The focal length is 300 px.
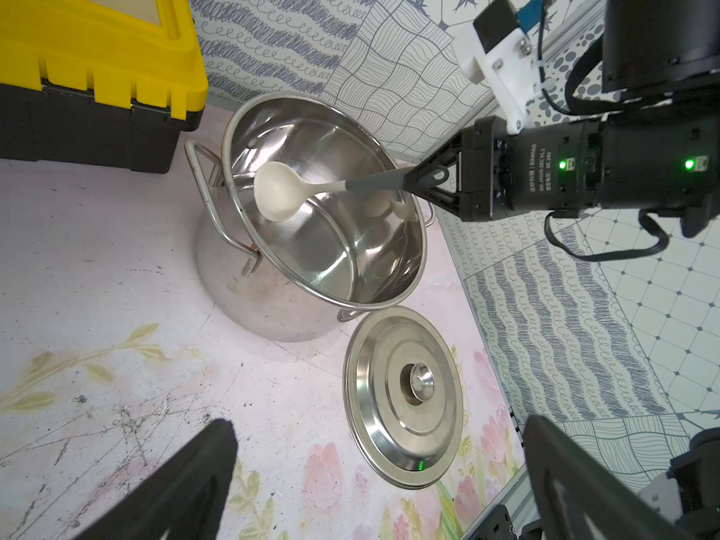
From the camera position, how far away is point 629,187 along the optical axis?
168 mm

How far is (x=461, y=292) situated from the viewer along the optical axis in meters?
0.72

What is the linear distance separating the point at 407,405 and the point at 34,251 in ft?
1.57

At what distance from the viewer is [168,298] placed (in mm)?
363

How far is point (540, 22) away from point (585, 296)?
0.56 m

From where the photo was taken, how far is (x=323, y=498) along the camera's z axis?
37.7cm

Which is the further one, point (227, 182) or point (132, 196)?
point (132, 196)

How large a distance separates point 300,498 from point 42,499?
0.22 m

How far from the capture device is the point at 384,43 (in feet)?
1.72

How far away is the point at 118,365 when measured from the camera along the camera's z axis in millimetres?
317

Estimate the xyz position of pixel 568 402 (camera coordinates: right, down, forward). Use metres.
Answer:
(0.450, 0.268, 0.630)

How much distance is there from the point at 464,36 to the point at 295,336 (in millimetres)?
341

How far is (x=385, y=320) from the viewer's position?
53.4cm

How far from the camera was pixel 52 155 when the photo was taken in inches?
13.21

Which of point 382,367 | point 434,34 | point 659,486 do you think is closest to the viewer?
point 659,486

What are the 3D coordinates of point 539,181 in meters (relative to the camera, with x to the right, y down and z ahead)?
(0.122, -0.056, 0.197)

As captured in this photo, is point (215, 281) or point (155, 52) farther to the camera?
point (215, 281)

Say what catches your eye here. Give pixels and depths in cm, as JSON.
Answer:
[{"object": "flat steel lid", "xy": [403, 397], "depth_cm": 48.4}, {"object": "shiny steel stockpot", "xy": [281, 308], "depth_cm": 32.2}]
